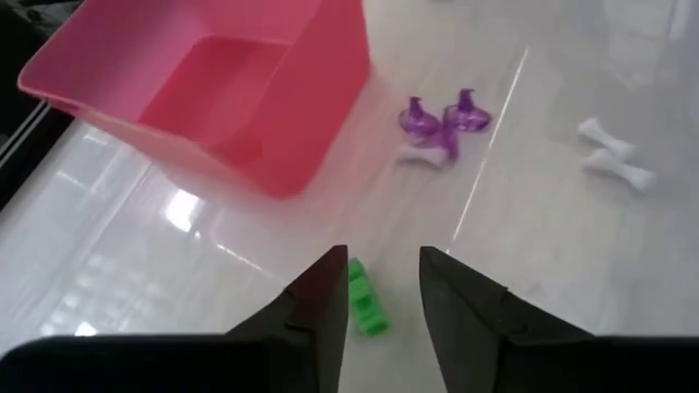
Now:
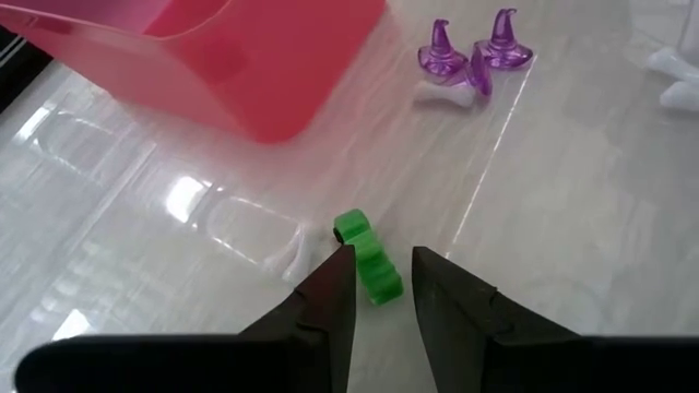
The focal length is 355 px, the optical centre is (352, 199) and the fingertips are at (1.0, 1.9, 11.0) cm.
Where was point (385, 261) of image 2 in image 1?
[375, 302]
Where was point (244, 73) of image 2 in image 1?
[260, 156]
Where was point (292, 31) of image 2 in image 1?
[296, 115]
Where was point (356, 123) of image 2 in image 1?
[351, 178]
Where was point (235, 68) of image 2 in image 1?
[254, 154]
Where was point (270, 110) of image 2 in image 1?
[279, 176]
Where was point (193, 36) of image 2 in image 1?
[225, 142]
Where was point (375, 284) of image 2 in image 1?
[365, 322]
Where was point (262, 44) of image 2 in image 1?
[274, 133]
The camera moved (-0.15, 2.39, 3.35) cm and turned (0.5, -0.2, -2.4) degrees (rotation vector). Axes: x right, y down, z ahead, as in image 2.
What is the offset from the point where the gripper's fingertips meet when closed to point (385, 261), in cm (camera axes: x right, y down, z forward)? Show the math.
Match in image 1: (375, 302)
Lens distortion: small
With the camera's turn undone = (375, 302) rotated by (-0.5, 0.2, 2.4) degrees = (372, 306)
Shift in y = 306 − 261 = 45 px
Pixels from centre = 306 − 199 = 107 px
Depth = (focal length × move down − pixels from centre × move ahead) ÷ shift = (355 × 2.39 − 107 × 3.35) ÷ 45 = (848.45 − 358.45) ÷ 45 = 490 ÷ 45 = 10.9 cm
Right of the camera = (x − centre x) × depth ÷ focal length = (385 − 352) × 10.9 ÷ 355 = 1.0 cm
Down from the camera = (y − centre y) × depth ÷ focal length = (261 − 199) × 10.9 ÷ 355 = 1.9 cm
Offset = (right, down, depth) − fingertips = (1.0, 1.9, 10.9) − (1.0, 1.9, 11.0) = (0.0, 0.0, -0.1) cm
Is that point where the fingertips would close? yes
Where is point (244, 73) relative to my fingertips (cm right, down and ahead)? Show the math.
Match in image 1: (260, 156)
Lens distortion: small
With the camera's turn undone = (260, 156) rotated by (-0.5, 0.2, 2.4) degrees = (263, 155)
Shift in y = 155 − 73 = 82 px
Pixels from centre = 155 − 199 = -44 px
Depth = (focal length × move down − pixels from centre × move ahead) ÷ shift = (355 × 2.39 − (-44) × 3.35) ÷ 82 = (848.45 − (-147.4)) ÷ 82 = 995.85 ÷ 82 = 12.1 cm
Right of the camera = (x − centre x) × depth ÷ focal length = (244 − 352) × 12.1 ÷ 355 = -3.7 cm
Down from the camera = (y − centre y) × depth ÷ focal length = (73 − 199) × 12.1 ÷ 355 = -4.3 cm
Offset = (right, down, depth) − fingertips = (-3.7, -4.3, 12.1) − (1.0, 1.9, 11.0) = (-4.7, -6.2, 1.1) cm
Is that point where the fingertips would close? no
